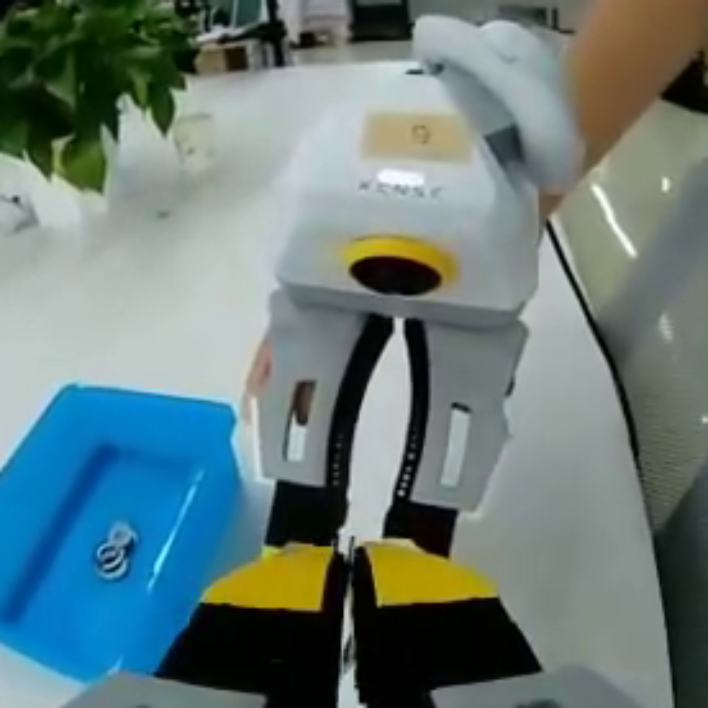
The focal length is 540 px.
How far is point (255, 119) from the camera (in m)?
1.06
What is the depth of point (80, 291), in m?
0.52
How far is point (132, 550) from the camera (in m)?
0.26
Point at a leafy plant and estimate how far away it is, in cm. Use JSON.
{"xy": [96, 44], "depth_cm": 51.0}
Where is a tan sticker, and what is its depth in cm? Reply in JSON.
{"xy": [393, 134], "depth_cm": 12.4}
